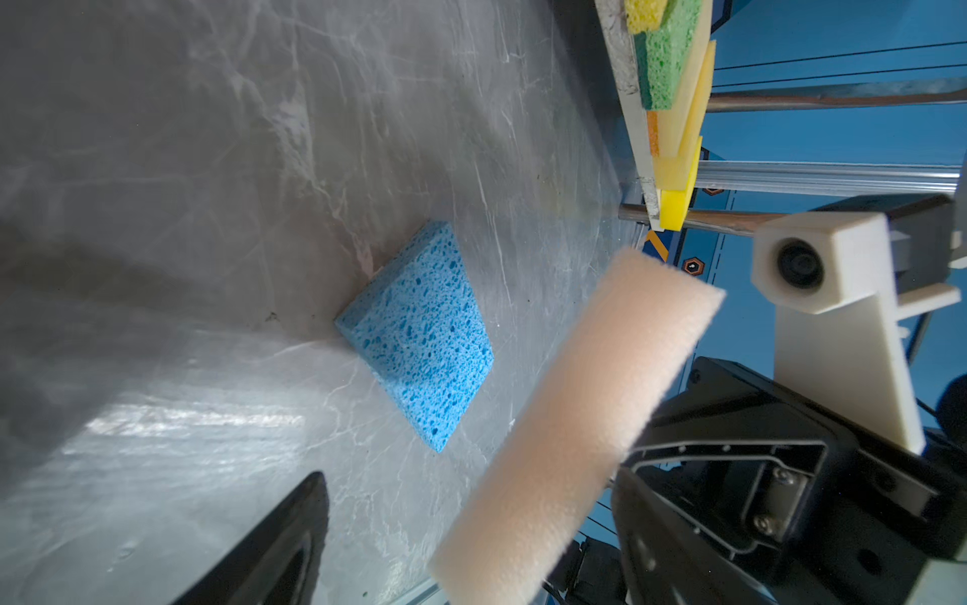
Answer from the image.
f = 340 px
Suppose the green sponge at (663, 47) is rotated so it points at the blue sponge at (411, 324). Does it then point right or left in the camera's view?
left
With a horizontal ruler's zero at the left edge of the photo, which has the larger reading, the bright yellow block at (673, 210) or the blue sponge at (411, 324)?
the bright yellow block
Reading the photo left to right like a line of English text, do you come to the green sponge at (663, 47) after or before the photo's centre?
after
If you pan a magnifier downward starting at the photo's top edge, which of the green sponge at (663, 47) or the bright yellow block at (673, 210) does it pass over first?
the green sponge
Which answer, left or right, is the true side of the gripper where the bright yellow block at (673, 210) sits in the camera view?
right
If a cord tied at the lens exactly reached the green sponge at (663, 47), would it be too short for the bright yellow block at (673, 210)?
yes
